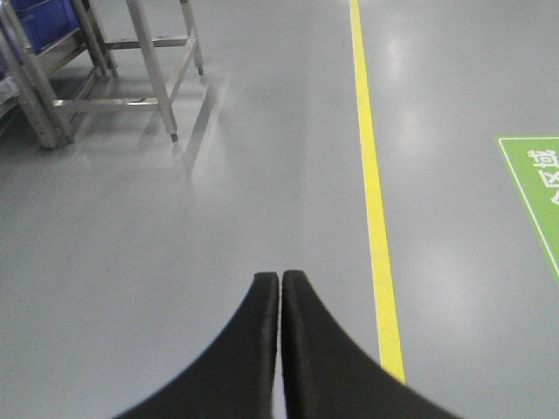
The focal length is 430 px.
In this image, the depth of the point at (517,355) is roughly 1.10 m.
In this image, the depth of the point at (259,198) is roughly 1.57 m.
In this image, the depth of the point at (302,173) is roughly 1.66 m.
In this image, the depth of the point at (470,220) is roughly 1.42 m.
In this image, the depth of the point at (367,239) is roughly 1.38 m.
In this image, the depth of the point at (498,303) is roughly 1.20 m.
